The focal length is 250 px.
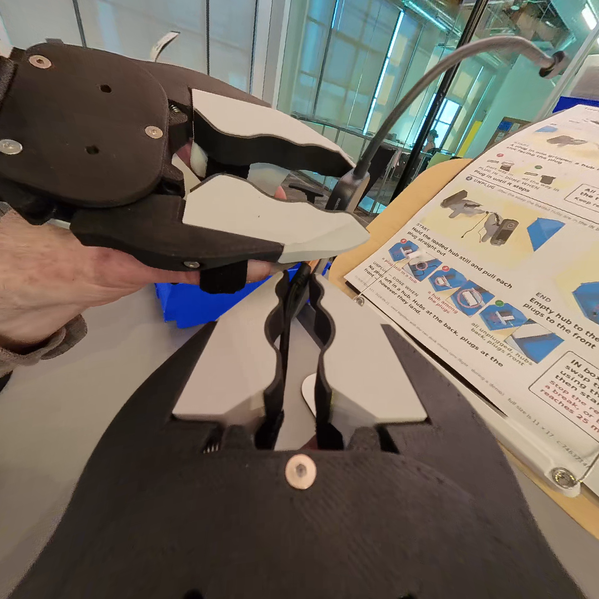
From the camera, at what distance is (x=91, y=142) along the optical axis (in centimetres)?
8.7

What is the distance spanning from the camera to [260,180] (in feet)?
0.494

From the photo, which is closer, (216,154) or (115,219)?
(115,219)

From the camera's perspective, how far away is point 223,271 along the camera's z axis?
0.374ft

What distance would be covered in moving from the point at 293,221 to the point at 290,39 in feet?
18.301

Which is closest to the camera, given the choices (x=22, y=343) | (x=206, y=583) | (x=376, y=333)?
(x=206, y=583)

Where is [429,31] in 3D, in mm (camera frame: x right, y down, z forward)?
(2418, -4978, 4676)

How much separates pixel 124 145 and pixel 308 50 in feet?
18.974

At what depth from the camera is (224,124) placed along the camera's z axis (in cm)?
11.5

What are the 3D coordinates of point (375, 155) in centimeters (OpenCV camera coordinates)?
(37.5, -71.3, 124.1)

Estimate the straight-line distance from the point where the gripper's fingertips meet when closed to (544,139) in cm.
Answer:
36.4

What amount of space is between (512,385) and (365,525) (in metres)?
0.219

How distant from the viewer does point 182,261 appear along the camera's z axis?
0.093 m

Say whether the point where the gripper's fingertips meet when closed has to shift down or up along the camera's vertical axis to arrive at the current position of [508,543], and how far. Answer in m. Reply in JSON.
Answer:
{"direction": "down", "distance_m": 0.055}

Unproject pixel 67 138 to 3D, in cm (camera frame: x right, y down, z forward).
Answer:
(-7.8, -5.4, 8.5)

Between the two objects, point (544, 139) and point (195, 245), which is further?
point (544, 139)

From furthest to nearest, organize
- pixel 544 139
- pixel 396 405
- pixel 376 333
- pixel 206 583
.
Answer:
pixel 544 139
pixel 376 333
pixel 396 405
pixel 206 583

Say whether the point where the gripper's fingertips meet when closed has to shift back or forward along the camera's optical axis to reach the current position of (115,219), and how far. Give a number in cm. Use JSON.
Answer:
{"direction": "back", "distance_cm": 6.6}

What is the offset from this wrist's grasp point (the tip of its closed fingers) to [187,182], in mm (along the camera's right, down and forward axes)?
(-150, -142, 185)

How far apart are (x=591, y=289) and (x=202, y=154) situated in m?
0.309

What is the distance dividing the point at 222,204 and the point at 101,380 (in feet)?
1.129

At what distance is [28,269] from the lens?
0.109 metres

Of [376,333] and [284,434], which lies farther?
[284,434]

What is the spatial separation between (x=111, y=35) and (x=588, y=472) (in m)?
5.373

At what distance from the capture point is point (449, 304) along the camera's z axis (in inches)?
9.70

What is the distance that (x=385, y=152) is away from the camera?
116.6 centimetres

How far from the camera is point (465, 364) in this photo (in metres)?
0.212
